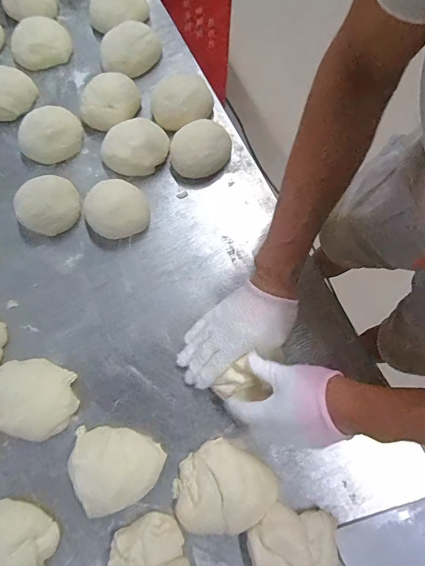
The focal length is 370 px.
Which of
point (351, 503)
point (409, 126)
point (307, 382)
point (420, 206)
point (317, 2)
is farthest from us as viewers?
point (317, 2)

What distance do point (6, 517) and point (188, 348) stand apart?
1.009 feet

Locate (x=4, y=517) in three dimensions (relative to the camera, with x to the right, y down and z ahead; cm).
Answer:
(-26.0, 29.4, 45.3)

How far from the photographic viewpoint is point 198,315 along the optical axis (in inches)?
21.25

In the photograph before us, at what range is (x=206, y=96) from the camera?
1.963 feet

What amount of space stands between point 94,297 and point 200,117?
33.7 cm

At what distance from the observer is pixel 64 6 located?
686 mm

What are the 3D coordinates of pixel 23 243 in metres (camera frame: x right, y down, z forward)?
(-0.298, -0.063, 0.573)

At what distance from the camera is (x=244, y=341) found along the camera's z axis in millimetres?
469

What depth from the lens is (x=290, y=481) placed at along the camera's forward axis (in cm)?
47.7

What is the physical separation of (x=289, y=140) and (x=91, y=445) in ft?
4.155

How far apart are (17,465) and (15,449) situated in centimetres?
2.0

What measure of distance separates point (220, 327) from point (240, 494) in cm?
20.7

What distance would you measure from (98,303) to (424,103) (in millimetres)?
453

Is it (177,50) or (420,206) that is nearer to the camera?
(420,206)

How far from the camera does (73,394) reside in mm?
498

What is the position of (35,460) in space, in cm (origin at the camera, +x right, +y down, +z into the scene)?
(-23.8, 23.8, 48.7)

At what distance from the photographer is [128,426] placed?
0.495 meters

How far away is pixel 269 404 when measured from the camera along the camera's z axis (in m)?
0.431

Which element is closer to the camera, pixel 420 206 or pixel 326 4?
pixel 420 206

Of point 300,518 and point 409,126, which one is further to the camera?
point 409,126

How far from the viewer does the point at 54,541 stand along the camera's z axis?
450 millimetres

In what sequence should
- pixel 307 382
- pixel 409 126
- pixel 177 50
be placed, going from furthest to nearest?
pixel 177 50 > pixel 409 126 > pixel 307 382
